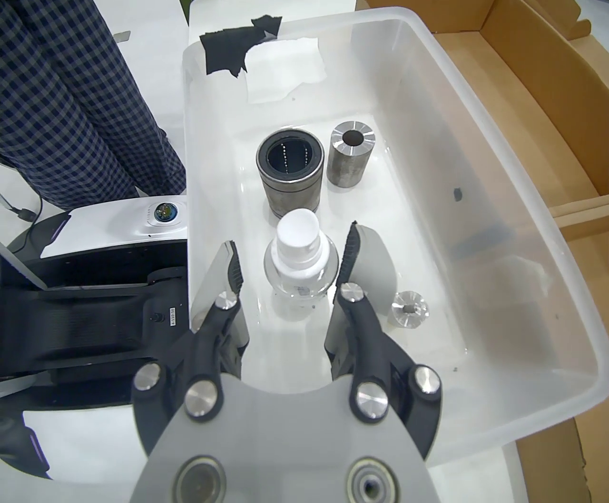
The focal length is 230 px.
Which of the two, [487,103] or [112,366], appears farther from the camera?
[112,366]

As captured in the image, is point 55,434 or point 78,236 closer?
point 55,434

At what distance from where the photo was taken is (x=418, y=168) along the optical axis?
0.204m

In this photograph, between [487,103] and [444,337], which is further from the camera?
[487,103]

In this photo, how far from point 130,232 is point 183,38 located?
151.6 cm

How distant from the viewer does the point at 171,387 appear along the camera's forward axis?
6.6 cm

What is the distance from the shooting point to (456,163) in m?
0.160

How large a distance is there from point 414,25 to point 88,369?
30.05 inches

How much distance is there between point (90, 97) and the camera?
45.6 centimetres

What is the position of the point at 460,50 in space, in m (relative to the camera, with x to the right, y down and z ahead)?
(0.234, -0.271, 0.285)

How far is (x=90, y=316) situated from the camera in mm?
488

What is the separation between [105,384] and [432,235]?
2.227 feet

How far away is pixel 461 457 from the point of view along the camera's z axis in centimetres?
8.7

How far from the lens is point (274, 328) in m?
0.195

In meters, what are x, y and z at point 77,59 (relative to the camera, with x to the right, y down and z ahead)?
(-0.415, -0.357, 0.392)

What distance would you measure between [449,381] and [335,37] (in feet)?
0.972

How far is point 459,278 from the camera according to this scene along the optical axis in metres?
0.179

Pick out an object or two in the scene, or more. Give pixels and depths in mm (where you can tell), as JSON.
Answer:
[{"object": "clear plastic bin", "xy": [480, 157]}, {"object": "small metal disc", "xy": [409, 308], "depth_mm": 147}, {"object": "dark ring bearing", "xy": [290, 172]}, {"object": "bore", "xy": [353, 138], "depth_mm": 194}]
